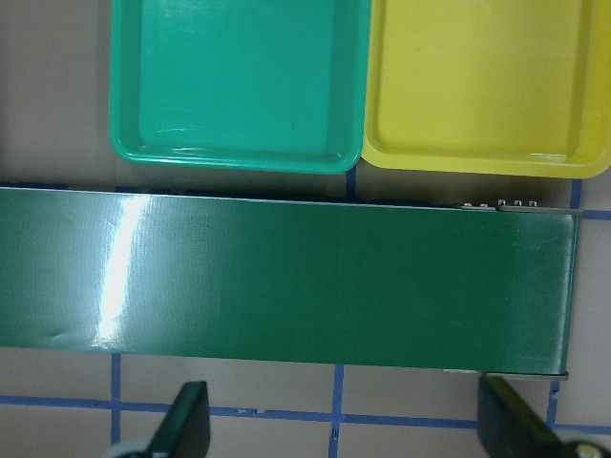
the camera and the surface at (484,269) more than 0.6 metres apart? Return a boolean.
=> false
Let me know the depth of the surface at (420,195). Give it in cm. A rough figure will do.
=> I'd estimate 47 centimetres.
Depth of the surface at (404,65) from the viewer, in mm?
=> Close to 454 millimetres.
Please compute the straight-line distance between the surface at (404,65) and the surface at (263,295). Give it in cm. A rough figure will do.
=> It's about 27 centimetres.
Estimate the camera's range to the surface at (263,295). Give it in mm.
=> 414 millimetres from the camera.
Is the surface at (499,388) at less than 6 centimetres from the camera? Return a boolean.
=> false
